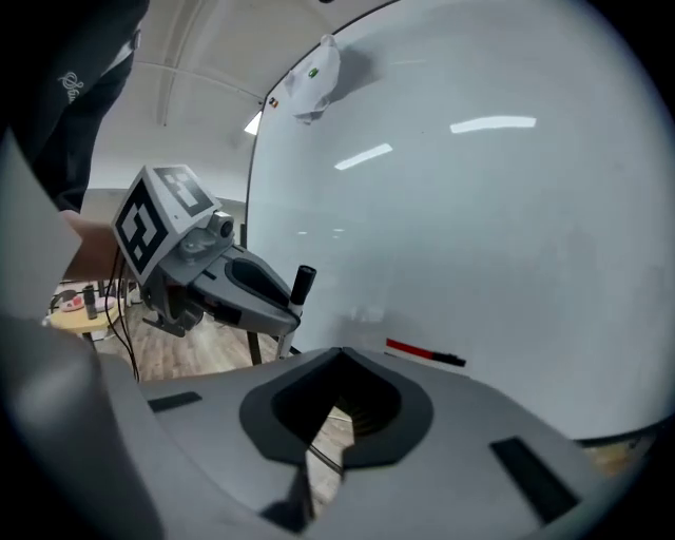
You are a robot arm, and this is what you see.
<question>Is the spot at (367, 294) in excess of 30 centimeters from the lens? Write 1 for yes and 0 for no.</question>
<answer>0</answer>
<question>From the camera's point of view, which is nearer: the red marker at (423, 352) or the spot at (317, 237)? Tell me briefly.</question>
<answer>The red marker at (423, 352), it seems.</answer>
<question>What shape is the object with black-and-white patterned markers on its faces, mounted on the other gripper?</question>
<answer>Cube</answer>
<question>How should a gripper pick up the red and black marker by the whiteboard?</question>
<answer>Grip it gently around its barrel.</answer>
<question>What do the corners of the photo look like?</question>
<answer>The corners are dark, as though seen through a round fisheye lens.</answer>
